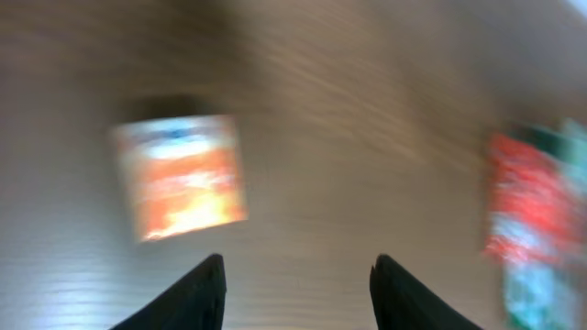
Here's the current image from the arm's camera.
1. The red packet @ (176,150): how wide?
0.08 m
